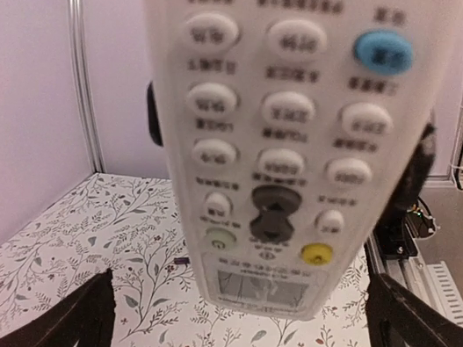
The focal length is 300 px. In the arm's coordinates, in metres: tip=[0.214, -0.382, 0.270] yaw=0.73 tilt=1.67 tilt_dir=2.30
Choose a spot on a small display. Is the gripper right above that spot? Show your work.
Small display: pixel (245, 287)
Where the gripper would land: (240, 294)
Offset right in the picture ≈ 0.002 m
Offset up in the picture ≈ 0.004 m
Picture right, in the arm's axes = (cos(yaw), sin(yaw)) = (cos(0.73), sin(0.73)) = (0.745, 0.667)
Picture up, in the arm's axes = (-sin(yaw), cos(yaw)) = (-0.667, 0.745)
Move = offset right * picture right + offset up * picture up = 0.002 * (0.745, 0.667) + 0.004 * (-0.667, 0.745) = (-0.001, 0.004) m
Target = tip + move = (0.214, -0.382) + (-0.001, 0.004) = (0.213, -0.378) m
Length of the move = sqrt((-0.001)^2 + 0.004^2) = 0.004 m
Lined up (within 0.02 m)? 0.004 < 0.02, so yes
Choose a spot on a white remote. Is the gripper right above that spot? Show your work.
White remote: pixel (276, 210)
Where the gripper would land: (240, 294)
Offset right in the picture ≈ 0.011 m
Offset up in the picture ≈ -0.011 m (as if seen from straight overhead; perspective puts the point's pixel above the landing spot)
Picture right, in the arm's axes = (cos(yaw), sin(yaw)) = (cos(0.73), sin(0.73)) = (0.745, 0.667)
Picture up, in the arm's axes = (-sin(yaw), cos(yaw)) = (-0.667, 0.745)
Move = offset right * picture right + offset up * picture up = 0.011 * (0.745, 0.667) + (-0.011) * (-0.667, 0.745) = (0.016, -0.001) m
Target = tip + move = (0.214, -0.382) + (0.016, -0.001) = (0.230, -0.383) m
Length of the move = sqrt(0.016^2 + (-0.001)^2) = 0.016 m
Lined up (within 0.02 m)? 0.016 < 0.02, so yes
